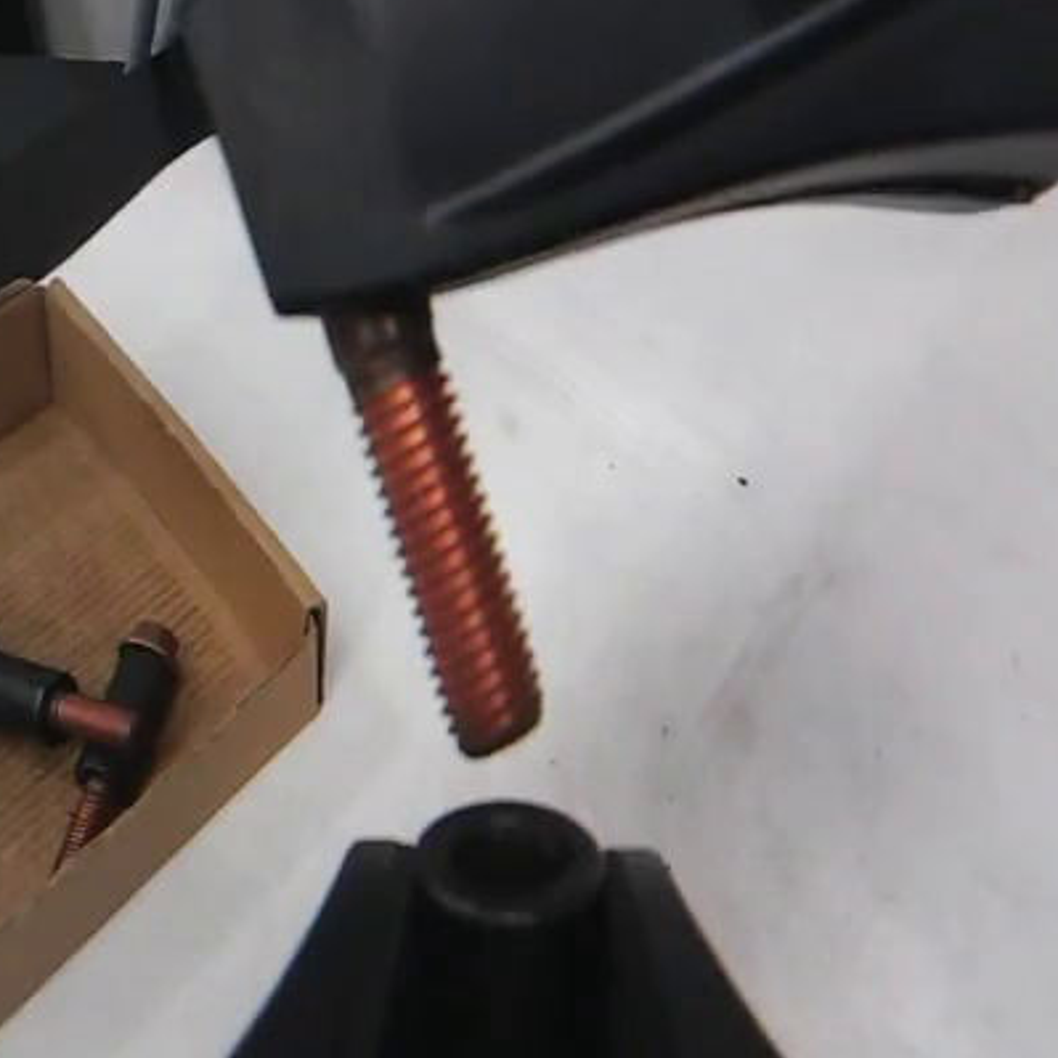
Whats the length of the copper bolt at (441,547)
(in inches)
I'd put the copper bolt at (441,547) at 1.5 in.
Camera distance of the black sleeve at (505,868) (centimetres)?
Around 10.4 cm.
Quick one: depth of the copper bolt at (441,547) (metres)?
The copper bolt at (441,547) sits about 0.104 m away.
